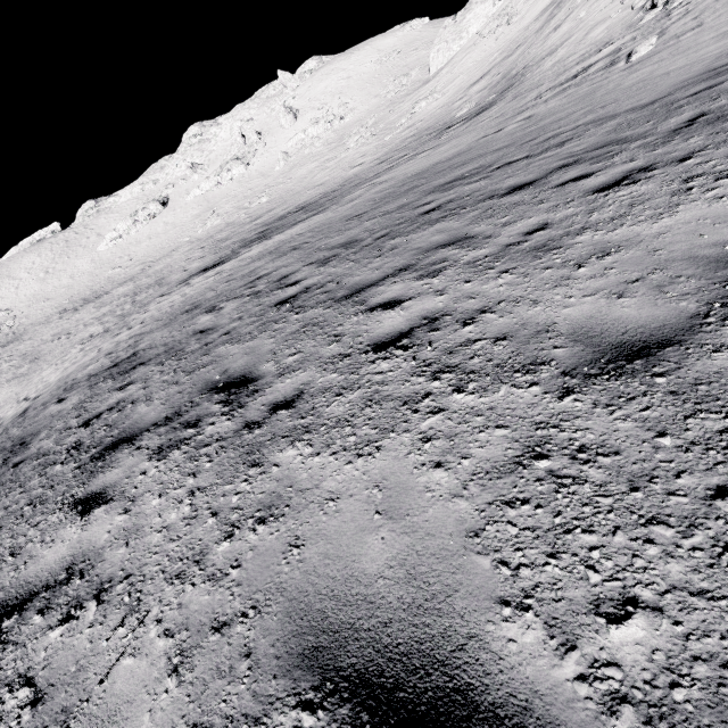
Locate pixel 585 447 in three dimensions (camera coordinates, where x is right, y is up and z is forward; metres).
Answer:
(1.29, -0.49, 2.12)

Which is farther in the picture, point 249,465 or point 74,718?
point 249,465

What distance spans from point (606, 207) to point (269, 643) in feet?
18.9

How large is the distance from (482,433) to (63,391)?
41.9ft

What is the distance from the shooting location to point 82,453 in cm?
526

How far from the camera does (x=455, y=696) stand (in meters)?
1.46

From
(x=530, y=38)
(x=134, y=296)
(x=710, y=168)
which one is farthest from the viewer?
(x=134, y=296)

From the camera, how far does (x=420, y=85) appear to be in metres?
42.2

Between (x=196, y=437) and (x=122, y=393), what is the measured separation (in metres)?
4.01

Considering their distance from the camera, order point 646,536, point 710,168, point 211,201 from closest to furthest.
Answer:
point 646,536, point 710,168, point 211,201

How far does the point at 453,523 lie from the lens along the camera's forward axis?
6.78ft

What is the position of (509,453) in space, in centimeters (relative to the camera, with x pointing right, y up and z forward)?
(92, -56, 230)

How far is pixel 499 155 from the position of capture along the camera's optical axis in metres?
10.9

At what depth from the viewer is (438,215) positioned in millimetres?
7957

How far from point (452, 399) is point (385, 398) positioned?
639mm

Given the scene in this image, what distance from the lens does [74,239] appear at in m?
61.3

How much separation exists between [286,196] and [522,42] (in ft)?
84.3

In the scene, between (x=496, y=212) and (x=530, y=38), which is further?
(x=530, y=38)

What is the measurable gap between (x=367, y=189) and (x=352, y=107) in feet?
123

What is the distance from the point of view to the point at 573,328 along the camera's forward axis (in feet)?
10.0

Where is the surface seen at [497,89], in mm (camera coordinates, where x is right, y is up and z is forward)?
(9358, 19233, 25484)

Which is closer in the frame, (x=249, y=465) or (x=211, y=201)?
(x=249, y=465)

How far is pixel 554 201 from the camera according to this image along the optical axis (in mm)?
5633
